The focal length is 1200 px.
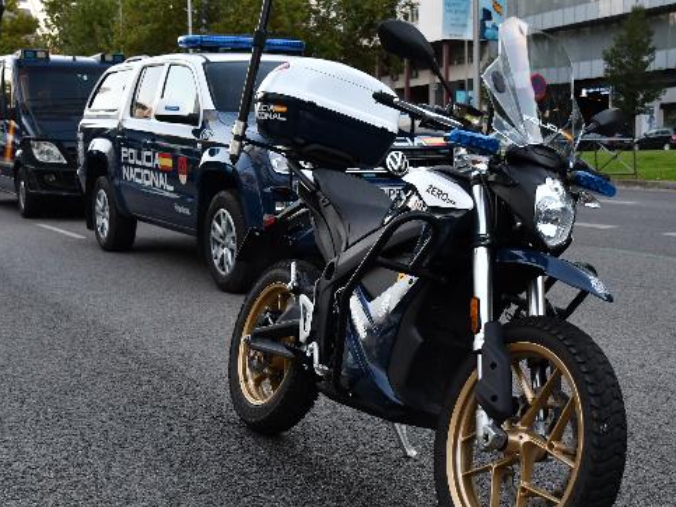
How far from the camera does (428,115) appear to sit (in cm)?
359

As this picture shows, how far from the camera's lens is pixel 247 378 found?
4.91 meters

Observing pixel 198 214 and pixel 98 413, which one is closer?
pixel 98 413

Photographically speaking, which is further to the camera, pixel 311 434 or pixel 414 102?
pixel 311 434

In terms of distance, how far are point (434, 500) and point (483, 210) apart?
1.10 meters

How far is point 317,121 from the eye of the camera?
14.7 feet

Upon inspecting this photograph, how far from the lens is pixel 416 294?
3.66 m

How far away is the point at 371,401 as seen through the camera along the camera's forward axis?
3.86 metres

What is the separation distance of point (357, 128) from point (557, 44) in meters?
0.95

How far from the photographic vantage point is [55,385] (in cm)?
574

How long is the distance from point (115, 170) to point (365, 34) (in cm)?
3561

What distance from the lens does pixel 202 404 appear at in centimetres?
537

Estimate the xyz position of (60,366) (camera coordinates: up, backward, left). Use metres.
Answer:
(-0.59, -6.21, 1.44)

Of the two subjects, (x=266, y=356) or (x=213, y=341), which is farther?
(x=213, y=341)

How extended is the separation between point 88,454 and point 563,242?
215 cm

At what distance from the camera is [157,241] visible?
12.9 metres

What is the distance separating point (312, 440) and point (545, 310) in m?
1.60

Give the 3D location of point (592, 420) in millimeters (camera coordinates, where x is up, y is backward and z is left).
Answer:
(-419, -3010, -638)

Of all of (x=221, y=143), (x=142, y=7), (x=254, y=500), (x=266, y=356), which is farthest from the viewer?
(x=142, y=7)

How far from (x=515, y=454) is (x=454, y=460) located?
7.8 inches

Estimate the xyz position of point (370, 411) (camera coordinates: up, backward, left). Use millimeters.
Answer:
(-509, -3870, -104)

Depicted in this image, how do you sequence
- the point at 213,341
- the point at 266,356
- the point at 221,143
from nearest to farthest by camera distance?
the point at 266,356, the point at 213,341, the point at 221,143

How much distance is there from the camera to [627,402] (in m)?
5.34
